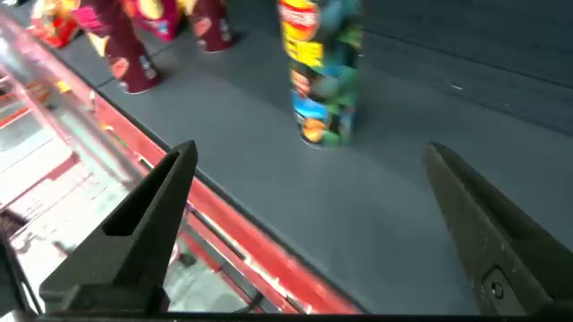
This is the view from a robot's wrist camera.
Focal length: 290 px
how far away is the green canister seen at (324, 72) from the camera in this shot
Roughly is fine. Roughly 26 cm.
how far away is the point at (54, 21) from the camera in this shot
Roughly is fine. Roughly 59 cm.
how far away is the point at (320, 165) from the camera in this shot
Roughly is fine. Roughly 34 cm.
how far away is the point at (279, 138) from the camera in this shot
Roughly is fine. Roughly 38 cm.
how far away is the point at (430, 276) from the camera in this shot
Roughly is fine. Roughly 25 cm.
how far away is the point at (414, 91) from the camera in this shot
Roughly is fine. Roughly 40 cm.
